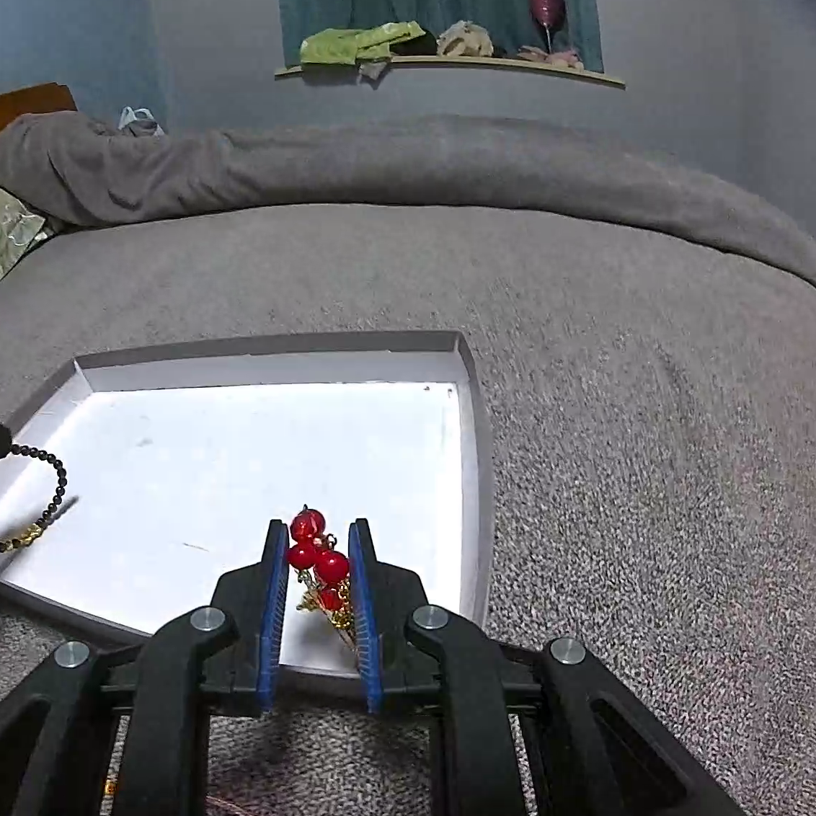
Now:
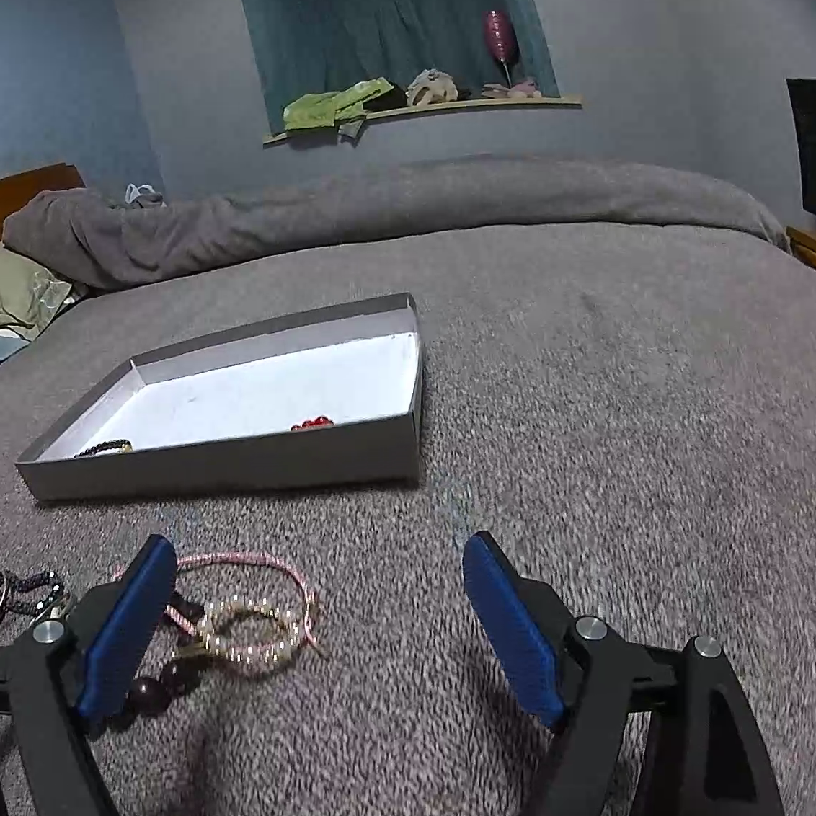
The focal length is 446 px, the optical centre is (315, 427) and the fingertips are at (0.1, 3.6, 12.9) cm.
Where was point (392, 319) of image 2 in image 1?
[429, 363]
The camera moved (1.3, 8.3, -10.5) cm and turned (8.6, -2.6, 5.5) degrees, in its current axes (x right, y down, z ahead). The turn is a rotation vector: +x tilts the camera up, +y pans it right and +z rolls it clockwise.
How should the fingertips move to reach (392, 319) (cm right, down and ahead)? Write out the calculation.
In image 1: (429, 363)
Lens distortion: small
Corrected for the turn = (429, 363) rotated by (-8.6, 2.6, -5.5) degrees = (446, 418)
Shift in y = 418 - 319 = 99 px
Pixels from centre = 418 - 427 = -9 px
Depth = (focal length × move down - pixels from centre × move ahead) / shift = (446 × 8.3 - (-9) × (-10.5)) / 99 = (3701.8 - 94.5) / 99 = 3607.3 / 99 = 36.4 cm
Right of the camera ≈ 6.5 cm
Down from the camera ≈ -9.1 cm
From the fingertips = (right, down, depth) - fingertips = (6.5, -9.1, 36.4) - (0.1, 3.6, 12.9) = (6.4, -12.7, 23.5) cm
Between the fingers? no
